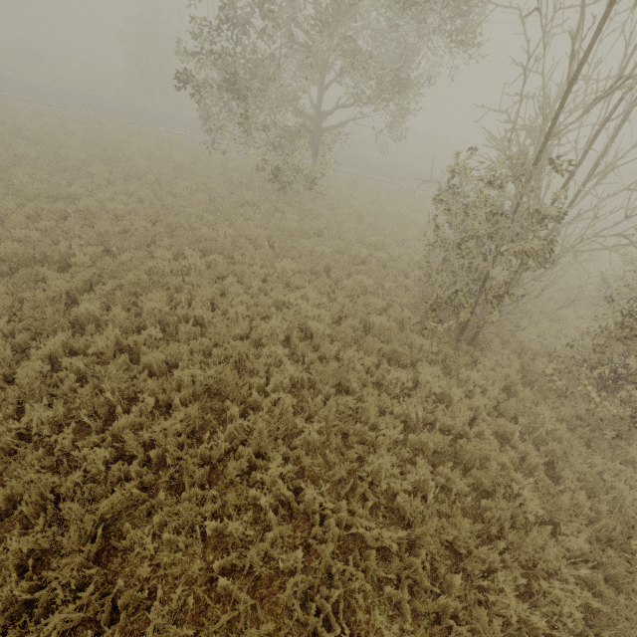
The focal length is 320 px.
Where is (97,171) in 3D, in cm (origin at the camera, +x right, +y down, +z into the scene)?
(-860, -570, 1238)

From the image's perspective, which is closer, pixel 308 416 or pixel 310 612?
pixel 310 612

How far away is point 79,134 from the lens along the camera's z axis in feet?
55.4

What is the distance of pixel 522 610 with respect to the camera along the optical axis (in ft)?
12.9

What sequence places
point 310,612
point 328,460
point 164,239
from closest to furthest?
point 310,612
point 328,460
point 164,239

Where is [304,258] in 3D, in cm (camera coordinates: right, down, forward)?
(-43, -180, 953)

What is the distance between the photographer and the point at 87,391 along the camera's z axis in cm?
477

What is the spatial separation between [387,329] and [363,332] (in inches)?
25.5

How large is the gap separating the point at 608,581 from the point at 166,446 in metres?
6.58

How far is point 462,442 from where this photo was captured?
213 inches

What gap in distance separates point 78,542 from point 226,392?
2.66 m

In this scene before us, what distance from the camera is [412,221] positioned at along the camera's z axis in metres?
14.9

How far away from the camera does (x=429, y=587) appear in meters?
4.03

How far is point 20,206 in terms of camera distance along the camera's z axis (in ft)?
32.3

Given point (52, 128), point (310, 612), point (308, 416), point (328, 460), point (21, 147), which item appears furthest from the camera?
point (52, 128)

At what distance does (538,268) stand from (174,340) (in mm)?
7897

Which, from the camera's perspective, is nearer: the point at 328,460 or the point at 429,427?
the point at 328,460

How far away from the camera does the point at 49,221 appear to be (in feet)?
30.7

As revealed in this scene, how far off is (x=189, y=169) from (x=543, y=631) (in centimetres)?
1749

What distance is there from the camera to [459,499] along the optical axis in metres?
5.10

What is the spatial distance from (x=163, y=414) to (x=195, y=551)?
2.30 meters
